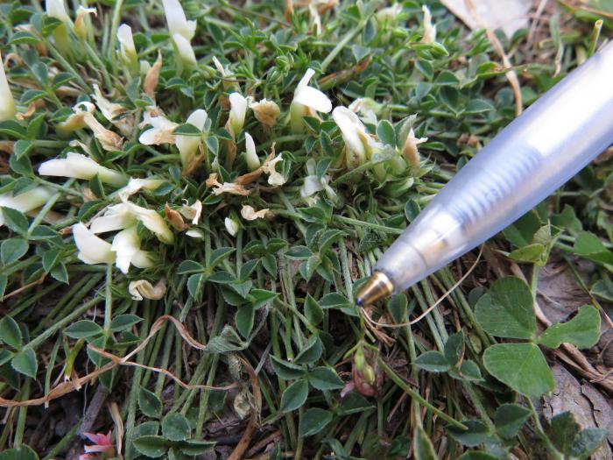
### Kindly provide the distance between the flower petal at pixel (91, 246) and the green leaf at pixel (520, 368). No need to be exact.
2 inches

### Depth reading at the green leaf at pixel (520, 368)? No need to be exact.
4 inches

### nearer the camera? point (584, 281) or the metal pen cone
The metal pen cone

